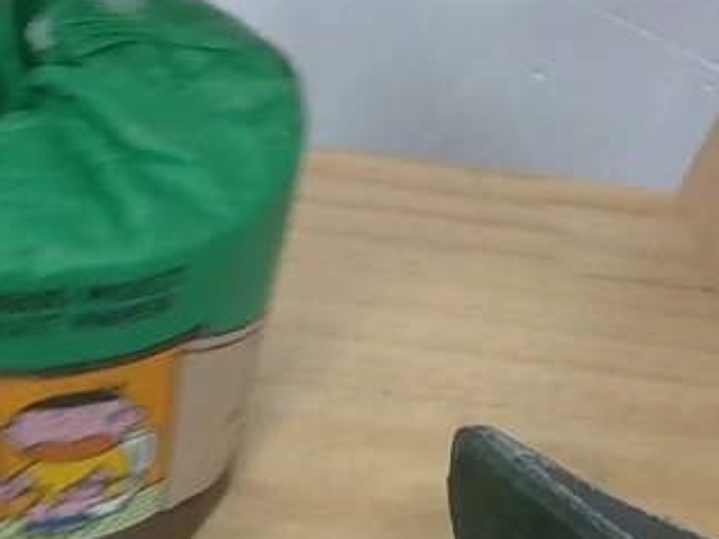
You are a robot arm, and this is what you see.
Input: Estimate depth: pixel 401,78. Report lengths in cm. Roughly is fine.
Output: 52 cm
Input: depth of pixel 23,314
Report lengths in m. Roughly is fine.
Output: 0.15 m
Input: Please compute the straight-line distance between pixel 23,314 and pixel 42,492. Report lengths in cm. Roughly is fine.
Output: 5 cm
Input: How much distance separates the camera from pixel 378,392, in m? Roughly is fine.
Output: 0.29 m
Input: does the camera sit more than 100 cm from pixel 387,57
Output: no
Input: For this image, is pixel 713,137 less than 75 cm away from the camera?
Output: yes
